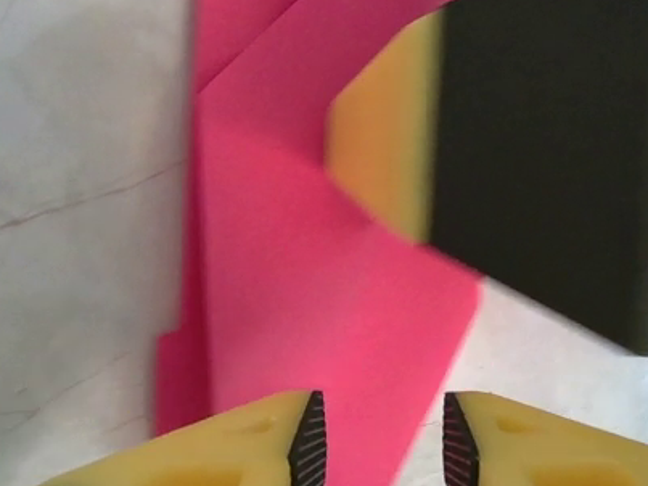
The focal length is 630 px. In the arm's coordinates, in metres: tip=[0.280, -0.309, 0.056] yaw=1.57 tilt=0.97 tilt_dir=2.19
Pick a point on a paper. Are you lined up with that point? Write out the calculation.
Paper: at (299, 280)
Spot straight below the gripper: (221, 379)
Error right in the picture ≈ 0.018 m
Error up in the picture ≈ 0.017 m
Picture right, in the arm's axes = (cos(yaw), sin(yaw)) = (cos(1.57), sin(1.57)) = (0.001, 1.000)
Picture up, in the arm's axes = (-sin(yaw), cos(yaw)) = (-1.000, 0.001)
Move = error right · picture right + error up · picture up = 0.018 · (0.001, 1.000) + 0.017 · (-1.000, 0.001) = (-0.017, 0.018) m
Goal = tip + move = (0.280, -0.309) + (-0.017, 0.018) = (0.263, -0.291) m
Distance to move = √((-0.017)² + 0.018²) = 0.025 m
Lined up (within 0.02 m)? 0.025 ≥ 0.02, so no
